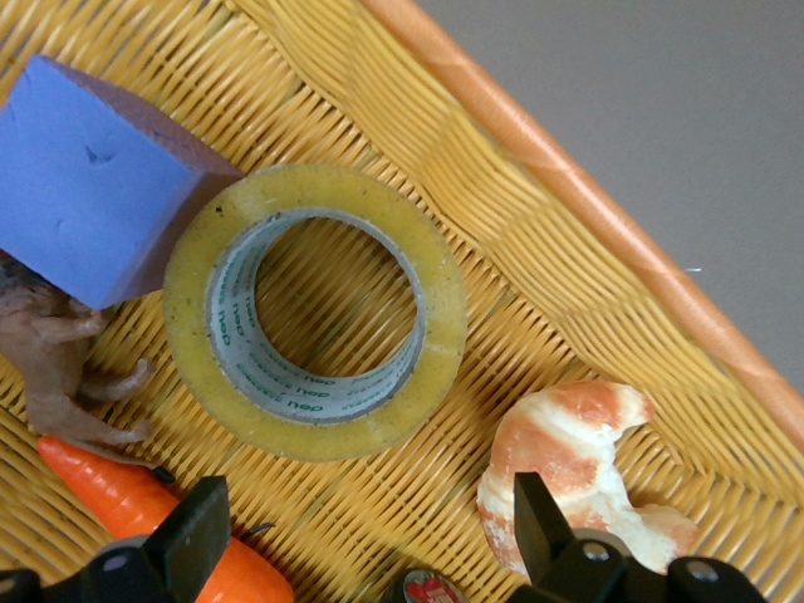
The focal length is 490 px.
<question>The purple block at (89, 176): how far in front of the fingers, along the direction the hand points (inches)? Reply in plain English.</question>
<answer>Measured along the approach axis, the fingertips are short of the purple block at (89, 176) by 0.3 inches.</answer>
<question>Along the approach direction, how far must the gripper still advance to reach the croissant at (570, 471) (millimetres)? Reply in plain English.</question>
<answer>The forward offset of the croissant at (570, 471) from the gripper's fingertips along the gripper's axis is 23 millimetres.</answer>
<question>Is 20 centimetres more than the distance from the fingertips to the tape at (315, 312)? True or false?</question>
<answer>true</answer>
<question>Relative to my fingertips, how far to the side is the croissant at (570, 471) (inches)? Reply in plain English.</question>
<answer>The sideways correction needed to align the end effector with the croissant at (570, 471) is 3.0 inches right.</answer>
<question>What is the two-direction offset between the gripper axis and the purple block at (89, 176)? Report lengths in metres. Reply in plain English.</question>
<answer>The sideways and vertical offset from the gripper's axis to the purple block at (89, 176) is 0.094 metres left and 0.102 metres up.</answer>
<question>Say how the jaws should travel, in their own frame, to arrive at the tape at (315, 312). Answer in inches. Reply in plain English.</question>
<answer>The fingertips will meet the tape at (315, 312) after a gripper-frame move of 1.2 inches left, 1.9 inches up and 2.9 inches forward.</answer>
